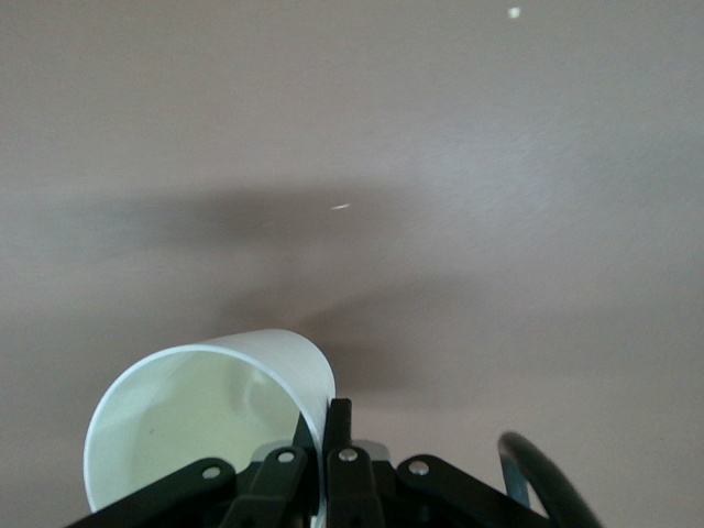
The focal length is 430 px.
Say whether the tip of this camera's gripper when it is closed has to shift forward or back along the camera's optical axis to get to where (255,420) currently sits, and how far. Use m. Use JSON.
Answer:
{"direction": "forward", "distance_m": 0.046}

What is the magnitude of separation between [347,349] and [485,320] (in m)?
0.076

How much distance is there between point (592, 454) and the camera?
0.768 ft

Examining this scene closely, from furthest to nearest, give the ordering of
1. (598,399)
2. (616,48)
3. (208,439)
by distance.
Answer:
(598,399)
(616,48)
(208,439)

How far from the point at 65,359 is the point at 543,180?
279 millimetres

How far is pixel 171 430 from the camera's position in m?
0.167

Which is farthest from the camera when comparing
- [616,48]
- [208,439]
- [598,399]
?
[598,399]

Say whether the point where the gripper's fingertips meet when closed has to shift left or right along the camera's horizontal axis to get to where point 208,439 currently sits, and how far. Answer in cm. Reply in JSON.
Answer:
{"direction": "left", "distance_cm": 5.3}

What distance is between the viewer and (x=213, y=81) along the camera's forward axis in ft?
0.707

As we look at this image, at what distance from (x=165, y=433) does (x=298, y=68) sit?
0.177m

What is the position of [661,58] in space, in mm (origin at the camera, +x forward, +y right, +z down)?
(205, 149, -100)

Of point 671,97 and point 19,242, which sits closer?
point 671,97

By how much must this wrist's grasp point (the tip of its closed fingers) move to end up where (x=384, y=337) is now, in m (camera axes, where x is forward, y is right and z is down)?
(0.066, 0.027, -0.021)

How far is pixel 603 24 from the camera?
0.204 m

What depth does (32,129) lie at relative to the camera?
0.223 m

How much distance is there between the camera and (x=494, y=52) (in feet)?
0.681

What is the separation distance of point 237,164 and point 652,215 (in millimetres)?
215

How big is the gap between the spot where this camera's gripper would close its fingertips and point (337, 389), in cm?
7.2

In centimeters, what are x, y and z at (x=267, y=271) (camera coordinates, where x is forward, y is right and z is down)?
(22.8, -4.6, 0.3)

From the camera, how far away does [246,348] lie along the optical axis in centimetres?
15.1

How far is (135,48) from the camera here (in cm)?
21.5

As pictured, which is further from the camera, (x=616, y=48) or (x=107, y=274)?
(x=107, y=274)

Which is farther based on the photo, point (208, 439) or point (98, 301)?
point (98, 301)

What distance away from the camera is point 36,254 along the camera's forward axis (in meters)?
0.232

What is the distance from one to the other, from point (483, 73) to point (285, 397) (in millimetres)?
190

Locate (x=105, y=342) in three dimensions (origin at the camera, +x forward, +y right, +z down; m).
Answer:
(0.238, -0.141, 0.043)

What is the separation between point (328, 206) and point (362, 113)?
0.163 ft
